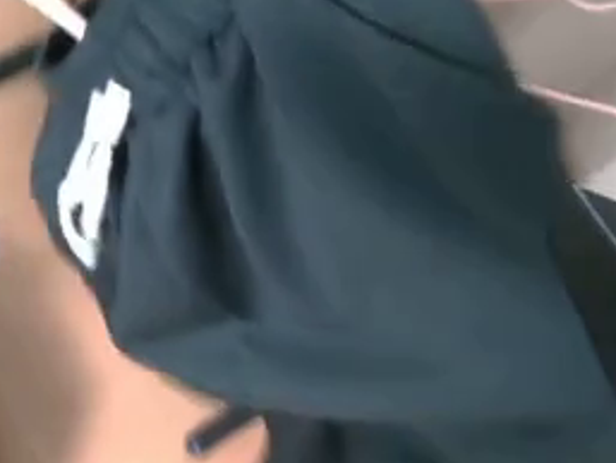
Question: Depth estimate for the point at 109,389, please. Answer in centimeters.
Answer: Close to 123.8cm.

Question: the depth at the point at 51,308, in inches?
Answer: Around 49.1in.

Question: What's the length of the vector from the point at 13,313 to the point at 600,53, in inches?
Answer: About 36.8in, straight-line.

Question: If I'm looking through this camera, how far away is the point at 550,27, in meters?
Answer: The point at 550,27 sits about 1.010m away.

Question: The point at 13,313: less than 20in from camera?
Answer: no

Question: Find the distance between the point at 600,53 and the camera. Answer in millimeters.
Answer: 969mm.

